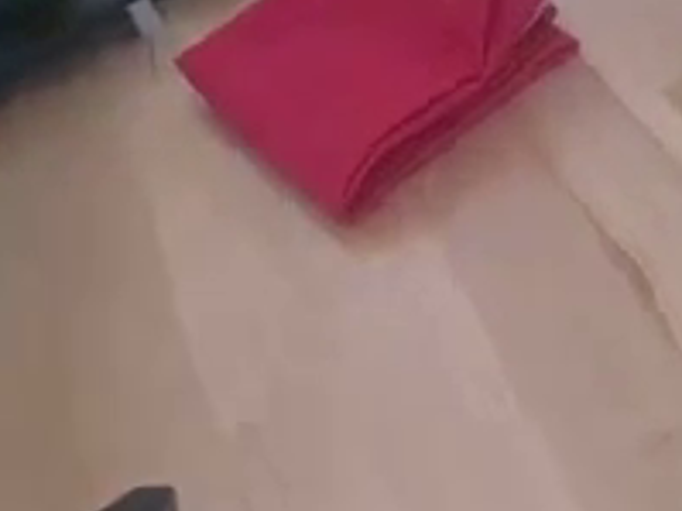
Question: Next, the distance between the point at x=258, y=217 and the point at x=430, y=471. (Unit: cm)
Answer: 13.3cm

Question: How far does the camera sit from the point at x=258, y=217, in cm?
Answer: 42.4cm

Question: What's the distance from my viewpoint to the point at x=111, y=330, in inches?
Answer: 16.2in

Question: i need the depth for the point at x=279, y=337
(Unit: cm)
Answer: 38.4cm

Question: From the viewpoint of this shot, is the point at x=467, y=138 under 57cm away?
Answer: yep

